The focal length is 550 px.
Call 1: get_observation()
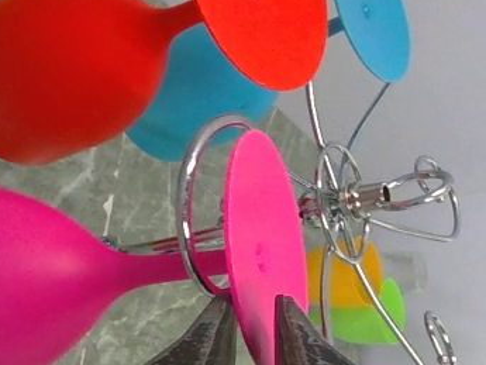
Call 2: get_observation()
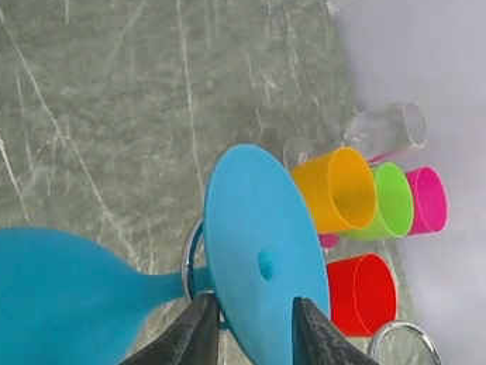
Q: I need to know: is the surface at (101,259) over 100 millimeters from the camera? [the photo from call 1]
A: yes
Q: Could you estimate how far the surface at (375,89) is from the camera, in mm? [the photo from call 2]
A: Approximately 937 millimeters.
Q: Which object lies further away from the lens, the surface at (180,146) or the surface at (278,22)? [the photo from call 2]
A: The farther one is the surface at (278,22).
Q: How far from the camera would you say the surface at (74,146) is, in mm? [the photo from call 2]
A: Somewhere near 529 millimeters.
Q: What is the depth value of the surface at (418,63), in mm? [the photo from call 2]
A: It's about 882 millimeters away.
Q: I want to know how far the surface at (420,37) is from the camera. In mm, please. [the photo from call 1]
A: It's 702 millimeters away.
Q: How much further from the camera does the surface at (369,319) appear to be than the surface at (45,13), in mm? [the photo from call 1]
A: 413 millimeters behind.
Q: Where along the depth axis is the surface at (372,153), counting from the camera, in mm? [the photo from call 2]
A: I'd say 670 millimeters.
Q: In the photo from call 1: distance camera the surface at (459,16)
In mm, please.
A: Roughly 660 millimeters.
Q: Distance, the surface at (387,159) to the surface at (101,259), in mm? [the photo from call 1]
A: Roughly 853 millimeters in a straight line.
